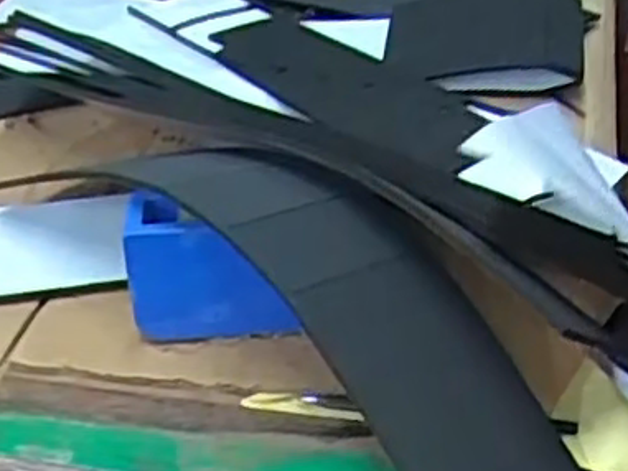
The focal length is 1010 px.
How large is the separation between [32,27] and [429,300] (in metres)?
0.419

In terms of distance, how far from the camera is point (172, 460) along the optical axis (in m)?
0.517

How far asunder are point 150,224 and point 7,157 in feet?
0.788

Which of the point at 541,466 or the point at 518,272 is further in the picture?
the point at 518,272

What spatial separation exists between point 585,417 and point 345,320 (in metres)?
0.139

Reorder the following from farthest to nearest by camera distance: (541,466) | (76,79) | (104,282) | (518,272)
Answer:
(76,79)
(104,282)
(518,272)
(541,466)

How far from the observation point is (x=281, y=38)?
2.772 feet

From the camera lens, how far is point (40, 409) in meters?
0.552

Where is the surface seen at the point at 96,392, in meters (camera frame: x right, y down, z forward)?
(-0.118, 0.086, 0.556)

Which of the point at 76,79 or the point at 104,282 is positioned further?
the point at 76,79

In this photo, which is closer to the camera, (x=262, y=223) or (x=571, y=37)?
(x=262, y=223)

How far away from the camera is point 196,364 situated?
56.6 centimetres

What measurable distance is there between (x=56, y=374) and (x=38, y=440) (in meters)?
0.044

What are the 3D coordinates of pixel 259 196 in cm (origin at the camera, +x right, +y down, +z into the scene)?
(-2.8, -2.0, 52.3)

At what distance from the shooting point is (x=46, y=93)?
75.7 centimetres

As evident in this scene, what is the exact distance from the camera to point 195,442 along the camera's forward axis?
1.715 feet

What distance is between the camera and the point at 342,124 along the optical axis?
0.685m

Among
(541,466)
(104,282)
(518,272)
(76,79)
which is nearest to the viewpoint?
(541,466)

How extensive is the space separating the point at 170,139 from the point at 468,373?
339 millimetres

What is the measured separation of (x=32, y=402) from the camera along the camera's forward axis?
21.89 inches

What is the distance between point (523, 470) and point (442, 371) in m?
0.061

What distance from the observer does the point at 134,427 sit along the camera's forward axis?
533 mm

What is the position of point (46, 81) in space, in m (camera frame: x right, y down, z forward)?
(-0.196, -0.113, 0.750)
